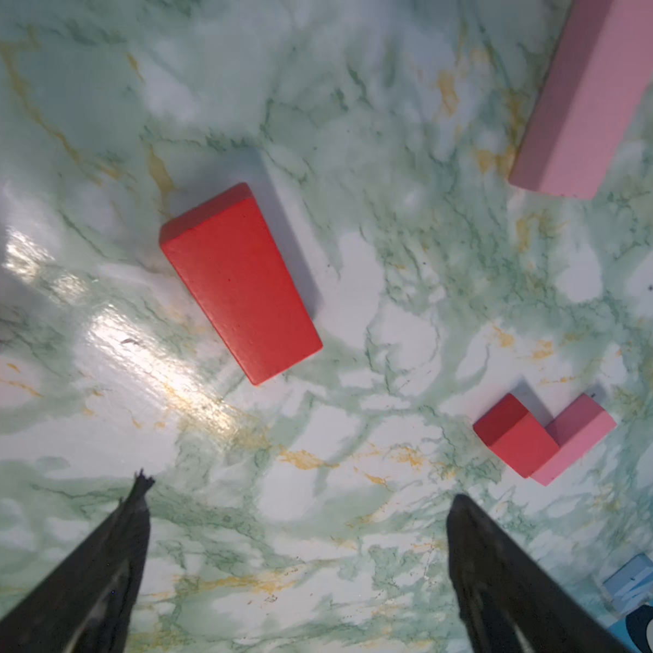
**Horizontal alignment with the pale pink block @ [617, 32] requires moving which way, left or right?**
My answer: right.

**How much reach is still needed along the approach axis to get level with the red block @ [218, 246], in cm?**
4.0 cm forward.

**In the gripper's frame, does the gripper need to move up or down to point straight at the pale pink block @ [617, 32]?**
It's up in the gripper's frame.

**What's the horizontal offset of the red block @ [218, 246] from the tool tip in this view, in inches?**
Maybe 0.8 in left.

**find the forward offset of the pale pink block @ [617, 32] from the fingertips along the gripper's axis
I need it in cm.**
That'd be 7.3 cm.

